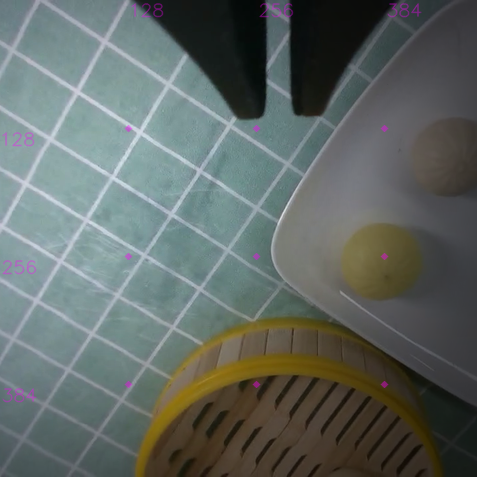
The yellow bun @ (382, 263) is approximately 0.056 meters in width.
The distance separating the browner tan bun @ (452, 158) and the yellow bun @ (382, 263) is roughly 0.082 meters.
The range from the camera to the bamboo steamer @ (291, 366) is 0.408 meters.
